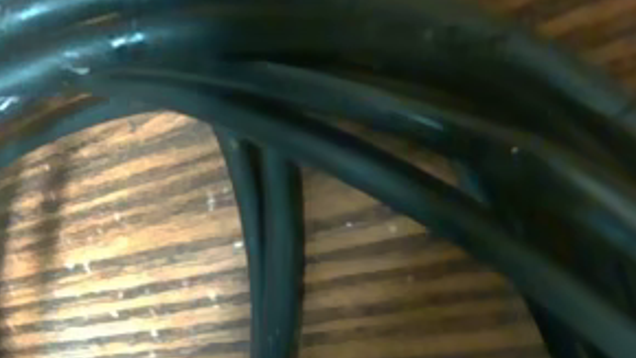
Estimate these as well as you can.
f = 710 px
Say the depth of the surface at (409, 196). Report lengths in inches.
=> 2.6 inches
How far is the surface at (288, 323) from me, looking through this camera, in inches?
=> 3.5 inches
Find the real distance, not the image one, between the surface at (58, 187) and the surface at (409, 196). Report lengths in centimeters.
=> 5.5 centimeters
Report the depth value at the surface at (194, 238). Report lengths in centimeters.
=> 9.3 centimeters
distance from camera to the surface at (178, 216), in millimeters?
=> 93 millimeters
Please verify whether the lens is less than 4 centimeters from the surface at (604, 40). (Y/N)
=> N
